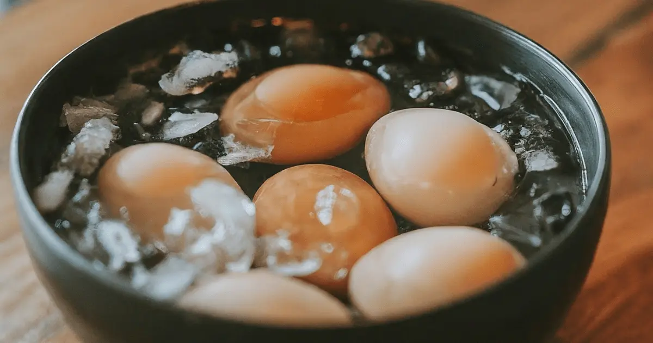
What would you say the width of the floating ice shard at pixel (199, 72) is?
Answer: 1.6 cm
How wide does the hand have to open to take the ice cube at pixel (227, 222)?
Answer: 2.4 cm
Taking depth into account, what's the distance between the ice cube at pixel (227, 222) and the brown egg at pixel (429, 271)?
A. 15.3 cm
B. 7.2 cm
C. 3.4 cm
D. 32.8 cm
Answer: B.
How long is the floating ice shard at pixel (199, 72) physically?
A. 2.2 cm
B. 3.3 cm
Answer: B.
